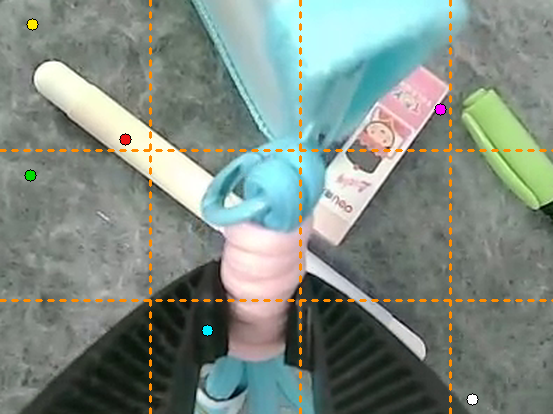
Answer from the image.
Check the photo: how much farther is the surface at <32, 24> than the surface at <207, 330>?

About 7.6 cm.

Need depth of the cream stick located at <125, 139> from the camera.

About 19.3 cm.

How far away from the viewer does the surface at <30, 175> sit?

About 19.7 cm.

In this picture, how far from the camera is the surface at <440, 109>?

About 20.3 cm.

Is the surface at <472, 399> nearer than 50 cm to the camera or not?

Yes.

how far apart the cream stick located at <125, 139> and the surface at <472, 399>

About 13.4 cm.

